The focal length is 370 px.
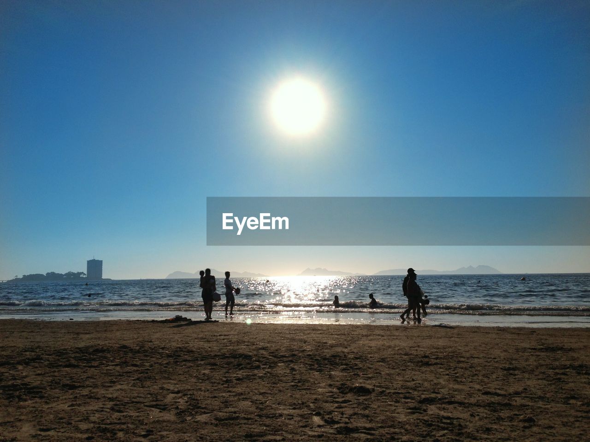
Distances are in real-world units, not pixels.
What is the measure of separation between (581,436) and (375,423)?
6.67 ft

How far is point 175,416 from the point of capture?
14.4 ft

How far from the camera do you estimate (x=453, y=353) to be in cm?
812

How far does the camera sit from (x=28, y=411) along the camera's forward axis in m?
4.53

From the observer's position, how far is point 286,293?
205 feet

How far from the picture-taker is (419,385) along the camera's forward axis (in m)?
5.63

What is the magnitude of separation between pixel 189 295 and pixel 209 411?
45.3 meters

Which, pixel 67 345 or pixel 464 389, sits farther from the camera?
pixel 67 345

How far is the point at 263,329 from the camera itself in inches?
494

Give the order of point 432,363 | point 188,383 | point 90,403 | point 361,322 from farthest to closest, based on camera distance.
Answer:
point 361,322
point 432,363
point 188,383
point 90,403

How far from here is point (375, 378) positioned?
5.98m

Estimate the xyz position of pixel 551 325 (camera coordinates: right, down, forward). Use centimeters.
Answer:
(1090, 443, 1588)

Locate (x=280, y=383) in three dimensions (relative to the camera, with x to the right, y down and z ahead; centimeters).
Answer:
(-23, 252, 580)

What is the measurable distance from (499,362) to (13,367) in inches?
358

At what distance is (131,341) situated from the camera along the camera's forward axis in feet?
31.8

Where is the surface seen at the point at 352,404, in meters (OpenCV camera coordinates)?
(0.74, 2.34, 4.78)

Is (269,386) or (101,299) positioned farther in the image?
(101,299)

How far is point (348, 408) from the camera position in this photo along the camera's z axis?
4.62 metres

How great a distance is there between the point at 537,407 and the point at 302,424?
2.98 meters

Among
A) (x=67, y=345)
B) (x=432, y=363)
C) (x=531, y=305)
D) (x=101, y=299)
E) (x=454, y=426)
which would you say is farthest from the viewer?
(x=101, y=299)

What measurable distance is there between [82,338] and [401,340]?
8896 mm

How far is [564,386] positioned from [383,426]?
3459 mm

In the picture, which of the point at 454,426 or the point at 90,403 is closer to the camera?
the point at 454,426
